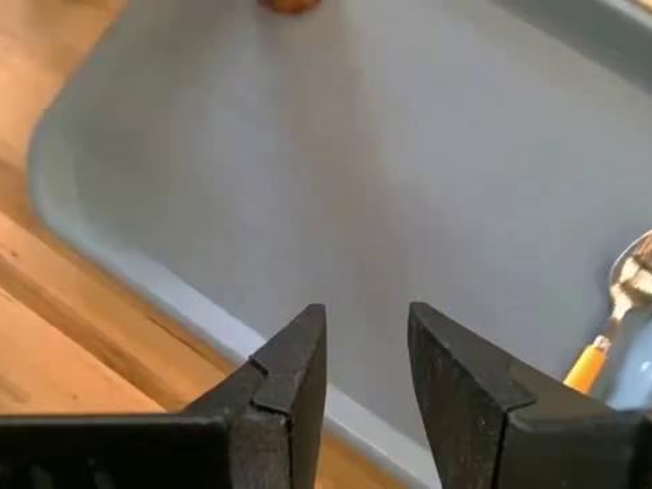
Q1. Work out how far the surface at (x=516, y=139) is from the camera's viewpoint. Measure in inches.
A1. 12.5 inches

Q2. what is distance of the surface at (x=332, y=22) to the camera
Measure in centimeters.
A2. 33.3 centimeters

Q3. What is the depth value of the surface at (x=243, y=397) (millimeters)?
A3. 61 millimeters

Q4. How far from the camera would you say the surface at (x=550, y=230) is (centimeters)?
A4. 30.9 centimeters

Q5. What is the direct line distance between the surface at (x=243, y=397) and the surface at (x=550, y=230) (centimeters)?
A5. 30.3 centimeters

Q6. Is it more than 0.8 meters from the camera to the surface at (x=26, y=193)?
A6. no

